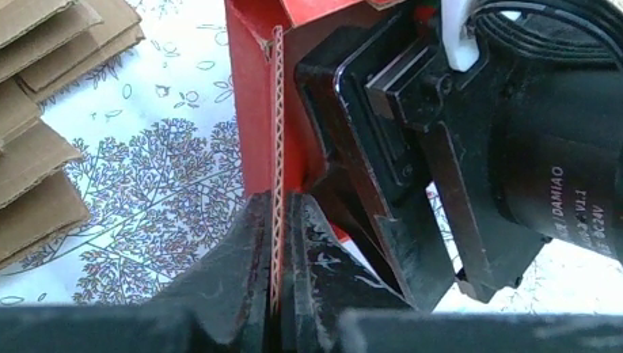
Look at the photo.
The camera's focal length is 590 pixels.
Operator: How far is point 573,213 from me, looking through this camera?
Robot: approx. 139 millimeters
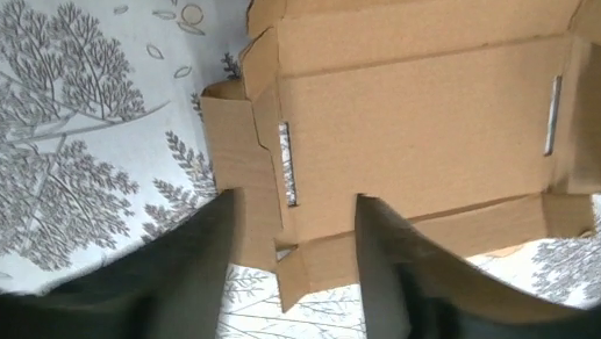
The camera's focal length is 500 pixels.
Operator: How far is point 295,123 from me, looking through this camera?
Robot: approx. 201 millimeters
